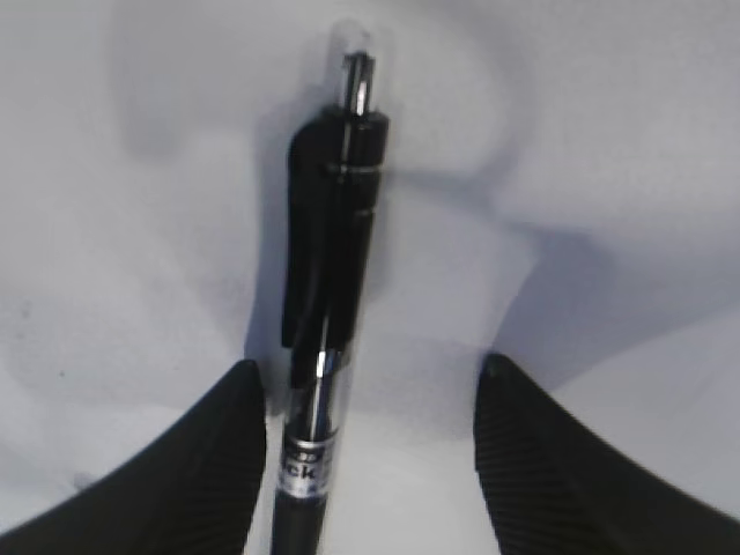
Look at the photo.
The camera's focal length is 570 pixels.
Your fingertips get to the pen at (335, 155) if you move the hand 5 mm to the left, 50 mm up and 9 mm back.
